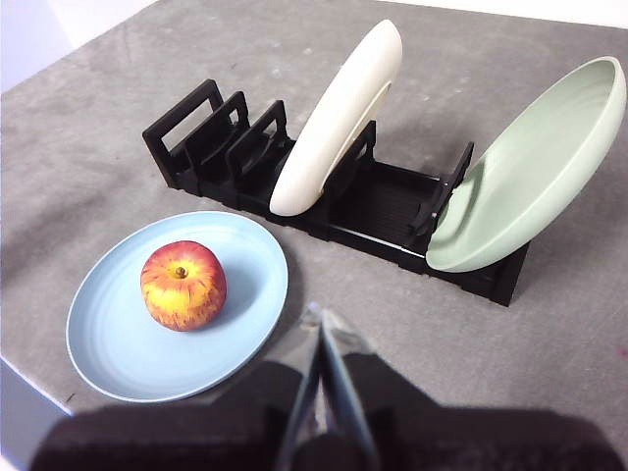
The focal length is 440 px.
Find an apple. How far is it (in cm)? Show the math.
Position in the image: (183, 286)
Edge pixels: (168, 244), (199, 327)
Apparent size = √((199 - 168)² + (327 - 244)²) = 89 px
Physical size ≈ 7.5 cm
Distance from the camera = focal length · physical size / apparent size = 440 · 7.5 / 89 = 37.1 cm
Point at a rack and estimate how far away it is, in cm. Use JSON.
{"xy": [383, 211], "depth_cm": 46.2}
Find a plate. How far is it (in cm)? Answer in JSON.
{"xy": [118, 343], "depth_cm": 39.1}
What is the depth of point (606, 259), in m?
0.398
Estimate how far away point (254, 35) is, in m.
0.765
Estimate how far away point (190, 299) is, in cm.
35.3
